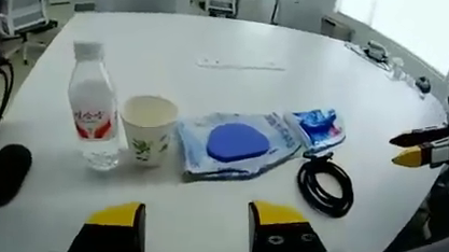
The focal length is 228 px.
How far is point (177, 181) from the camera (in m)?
0.293
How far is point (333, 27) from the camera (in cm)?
203.9
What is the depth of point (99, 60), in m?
0.213
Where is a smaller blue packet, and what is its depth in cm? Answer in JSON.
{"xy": [318, 126], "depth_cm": 41.0}
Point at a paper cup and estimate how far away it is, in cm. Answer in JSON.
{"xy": [148, 128], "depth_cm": 25.4}
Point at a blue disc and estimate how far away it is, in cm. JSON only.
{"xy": [236, 141], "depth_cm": 35.7}
